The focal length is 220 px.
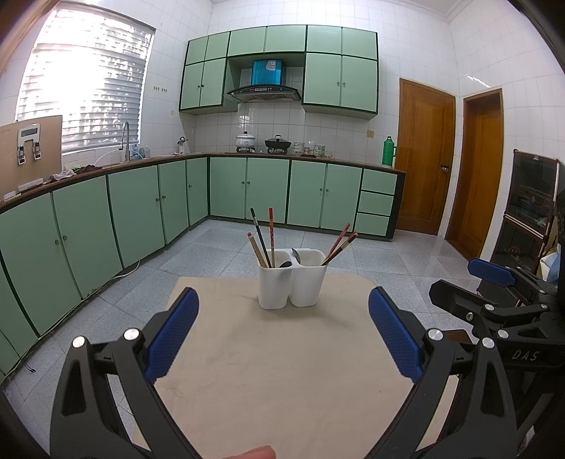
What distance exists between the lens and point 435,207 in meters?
2.451

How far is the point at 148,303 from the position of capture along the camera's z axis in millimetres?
1068

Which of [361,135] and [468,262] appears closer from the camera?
[468,262]

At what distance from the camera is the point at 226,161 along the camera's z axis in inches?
88.56

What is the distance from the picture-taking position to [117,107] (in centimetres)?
130.6

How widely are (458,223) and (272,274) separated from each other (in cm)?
304.9

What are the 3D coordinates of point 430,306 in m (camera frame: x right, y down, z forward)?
(1.023, 0.526, 1.188)

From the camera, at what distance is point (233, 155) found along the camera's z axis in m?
2.208

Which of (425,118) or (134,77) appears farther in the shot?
(425,118)

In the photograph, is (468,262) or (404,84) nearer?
(468,262)

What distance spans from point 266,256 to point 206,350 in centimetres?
23.9

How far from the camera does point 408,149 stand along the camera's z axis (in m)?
2.283

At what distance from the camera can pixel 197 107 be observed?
7.109 feet

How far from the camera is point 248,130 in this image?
259.4cm

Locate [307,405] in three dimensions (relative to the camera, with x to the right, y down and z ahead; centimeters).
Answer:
(3.6, 27.3, 25.6)

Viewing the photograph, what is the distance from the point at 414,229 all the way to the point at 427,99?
1826 mm

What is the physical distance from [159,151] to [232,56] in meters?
1.408
